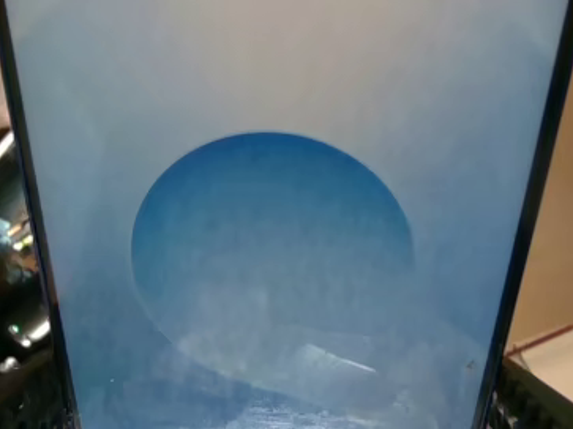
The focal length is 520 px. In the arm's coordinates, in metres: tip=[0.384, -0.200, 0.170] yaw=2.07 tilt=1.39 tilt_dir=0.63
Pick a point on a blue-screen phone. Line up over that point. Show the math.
Blue-screen phone: pixel (275, 231)
Spot straight below the gripper: (273, 380)
Error right in the image ≈ 0.019 m
Error up in the image ≈ 0.011 m
Image right, in the arm's axes = (cos(yaw), sin(yaw)) = (cos(2.07), sin(2.07)) = (-0.479, 0.878)
Image up, in the arm's axes = (-sin(yaw), cos(yaw)) = (-0.878, -0.479)
Move = error right × image right + error up × image up = 0.019 × (-0.479, 0.878) + 0.011 × (-0.878, -0.479) = (-0.019, 0.011) m
Goal = tip + move = (0.384, -0.200) + (-0.019, 0.011) = (0.365, -0.189) m
Length of the move = √((-0.019)² + 0.011²) = 0.022 m
Lined up before the move (within 0.02 m)? 0.022 ≥ 0.02, so no
